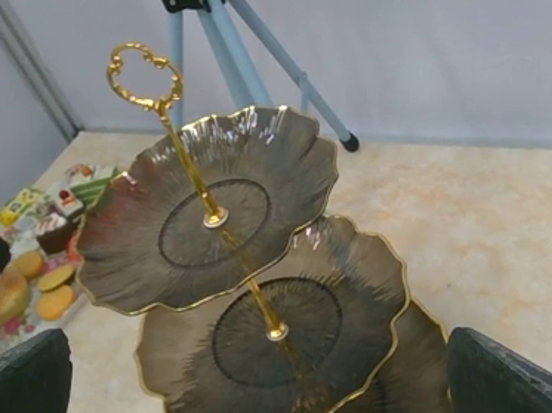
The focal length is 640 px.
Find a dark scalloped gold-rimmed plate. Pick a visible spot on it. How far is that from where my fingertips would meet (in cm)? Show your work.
Where the fingertips would meet: at (258, 342), depth ≈ 14.9 cm
Dark scalloped gold-rimmed plate: at (163, 262), depth ≈ 38.3 cm
Ahead = object depth − fingertip depth = 38.3 − 14.9 = 23.4 cm
Right of the fingertips ≈ -6.3 cm
Down from the fingertips ≈ -1.5 cm
Distance = √(ahead² + right² + down²) = √(23.4² + (-6.3)² + (-1.5)²) = 24.3 cm
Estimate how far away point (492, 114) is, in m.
0.730
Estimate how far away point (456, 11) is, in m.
0.658
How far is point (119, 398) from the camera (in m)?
0.636
